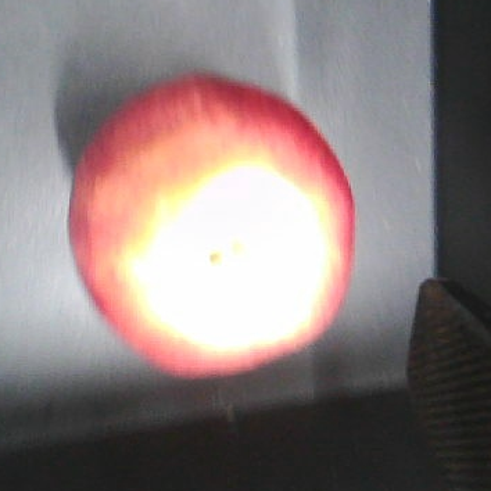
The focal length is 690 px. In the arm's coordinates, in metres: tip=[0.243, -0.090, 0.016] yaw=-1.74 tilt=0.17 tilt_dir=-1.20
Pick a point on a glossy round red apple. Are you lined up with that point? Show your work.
Glossy round red apple: at (212, 226)
Where the gripper would land: (183, 235)
Error right in the image ~ 0.007 m
Error up in the image ~ 0.002 m
Image right, in the arm's axes = (cos(yaw), sin(yaw)) = (cos(-1.74), sin(-1.74)) = (-0.168, -0.986)
Image up, in the arm's axes = (-sin(yaw), cos(yaw)) = (0.986, -0.168)
Move = error right * image right + error up * image up = 0.007 * (-0.168, -0.986) + 0.002 * (0.986, -0.168) = (0.001, -0.007) m
Target = tip + move = (0.243, -0.090) + (0.001, -0.007) = (0.244, -0.097) m
Distance to move = sqrt(0.001**2 + (-0.007)**2) = 0.007 m
Lined up (within 0.02 m)? 0.007 < 0.02, so yes
